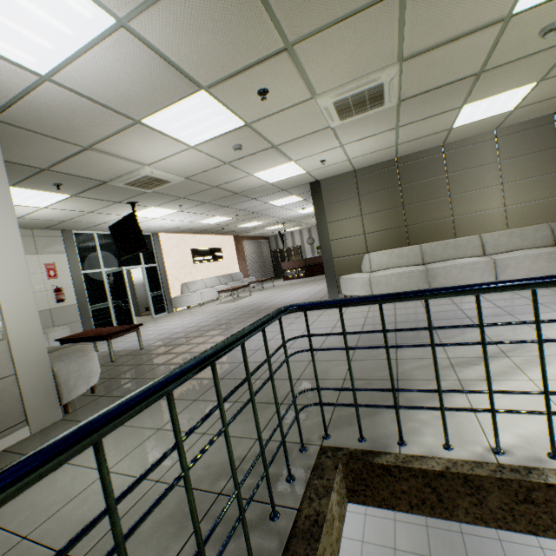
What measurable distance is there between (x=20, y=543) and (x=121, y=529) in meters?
1.56

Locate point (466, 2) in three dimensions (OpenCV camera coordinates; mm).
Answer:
(1687, -2475, 2494)

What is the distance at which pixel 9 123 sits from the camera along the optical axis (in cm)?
306

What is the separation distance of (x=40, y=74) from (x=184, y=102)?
4.24 ft

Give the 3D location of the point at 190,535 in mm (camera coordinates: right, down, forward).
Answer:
(-446, 1315, 1419)

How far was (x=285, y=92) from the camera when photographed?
3361 mm

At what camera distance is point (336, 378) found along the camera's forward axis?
2.88 metres

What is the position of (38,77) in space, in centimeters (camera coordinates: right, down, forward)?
(-215, -180, 249)

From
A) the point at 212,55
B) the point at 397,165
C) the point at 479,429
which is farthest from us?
the point at 397,165

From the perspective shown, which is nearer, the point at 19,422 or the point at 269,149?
the point at 19,422

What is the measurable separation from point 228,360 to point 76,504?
7.86 ft

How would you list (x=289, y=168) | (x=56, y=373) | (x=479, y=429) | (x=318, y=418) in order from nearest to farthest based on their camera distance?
(x=479, y=429) < (x=318, y=418) < (x=56, y=373) < (x=289, y=168)

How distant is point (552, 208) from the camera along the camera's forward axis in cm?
585

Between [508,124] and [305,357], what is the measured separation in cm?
661

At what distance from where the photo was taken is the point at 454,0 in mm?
2453

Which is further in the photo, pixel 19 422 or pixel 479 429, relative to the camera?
pixel 19 422

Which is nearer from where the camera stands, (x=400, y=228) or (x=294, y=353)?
(x=294, y=353)

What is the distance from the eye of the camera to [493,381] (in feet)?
7.60

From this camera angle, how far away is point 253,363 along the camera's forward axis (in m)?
3.76

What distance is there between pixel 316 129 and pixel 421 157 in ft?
11.7

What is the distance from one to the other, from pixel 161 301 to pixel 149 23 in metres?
10.1

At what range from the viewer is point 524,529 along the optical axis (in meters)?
1.43

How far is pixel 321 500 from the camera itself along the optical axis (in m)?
1.49
